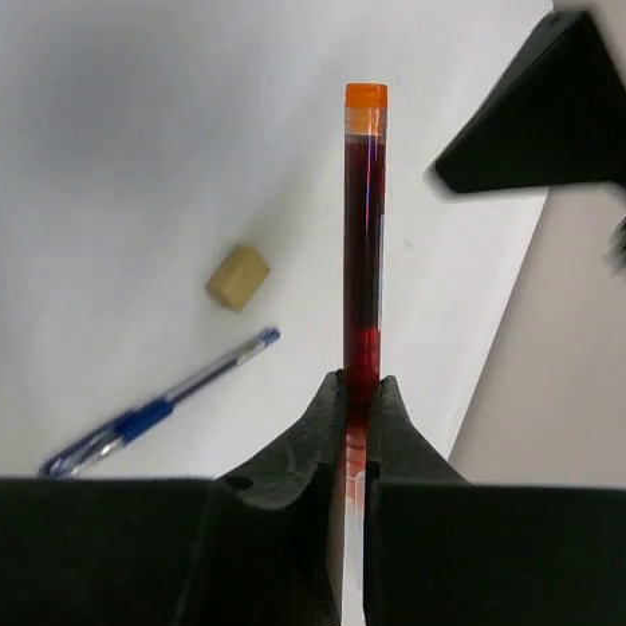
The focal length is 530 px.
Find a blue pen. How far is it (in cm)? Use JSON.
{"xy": [164, 409], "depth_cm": 27.0}
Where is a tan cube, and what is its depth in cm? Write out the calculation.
Pixel: (239, 278)
Edges: (218, 303), (257, 252)
Apparent span = sqrt((257 - 218)**2 + (303 - 252)**2) = 64 px
True span ~ 3.5 cm
Depth = focal length * true span / apparent span = 530 * 3.5 / 64 = 29.0 cm
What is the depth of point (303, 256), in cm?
34.3
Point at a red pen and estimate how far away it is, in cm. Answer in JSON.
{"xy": [361, 241], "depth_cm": 12.7}
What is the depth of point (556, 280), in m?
0.74
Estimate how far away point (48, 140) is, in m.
0.20
